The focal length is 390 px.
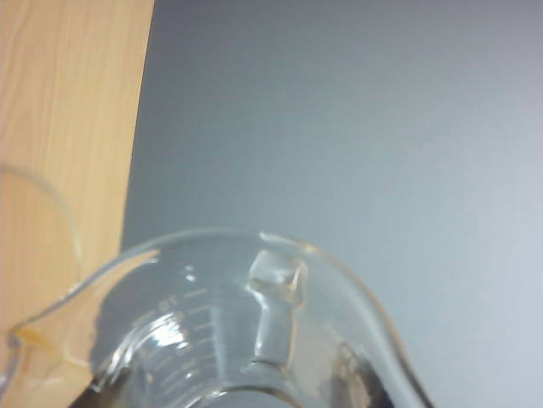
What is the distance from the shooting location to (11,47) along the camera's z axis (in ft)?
1.07

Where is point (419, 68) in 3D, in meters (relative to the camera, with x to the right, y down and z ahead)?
(0.227, -0.208, 0.596)

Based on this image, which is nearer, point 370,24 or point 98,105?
point 98,105

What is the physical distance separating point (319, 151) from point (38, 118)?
1.196ft

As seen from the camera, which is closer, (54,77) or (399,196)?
(54,77)

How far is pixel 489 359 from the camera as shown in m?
0.58

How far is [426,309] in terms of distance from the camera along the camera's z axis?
23.09 inches

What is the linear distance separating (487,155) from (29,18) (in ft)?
1.98

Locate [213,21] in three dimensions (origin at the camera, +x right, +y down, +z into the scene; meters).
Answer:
(-0.083, -0.263, 0.565)

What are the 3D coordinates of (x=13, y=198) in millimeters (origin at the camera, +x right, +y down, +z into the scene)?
(-226, -5, 345)

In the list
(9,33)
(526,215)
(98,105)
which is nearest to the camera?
(9,33)

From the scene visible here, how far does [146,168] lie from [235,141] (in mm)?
135

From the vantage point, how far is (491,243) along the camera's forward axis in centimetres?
58.9

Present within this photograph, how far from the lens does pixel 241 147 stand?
1.872 ft

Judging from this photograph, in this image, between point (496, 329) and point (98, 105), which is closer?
point (98, 105)

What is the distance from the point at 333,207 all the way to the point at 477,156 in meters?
0.24

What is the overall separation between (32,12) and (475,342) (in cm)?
68.8

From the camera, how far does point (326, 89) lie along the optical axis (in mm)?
592

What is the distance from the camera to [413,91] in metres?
0.60

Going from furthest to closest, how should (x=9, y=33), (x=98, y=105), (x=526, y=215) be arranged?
(x=526, y=215), (x=98, y=105), (x=9, y=33)

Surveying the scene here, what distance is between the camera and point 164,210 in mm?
567

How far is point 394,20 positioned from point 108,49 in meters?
0.41

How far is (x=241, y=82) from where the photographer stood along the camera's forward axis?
0.57m
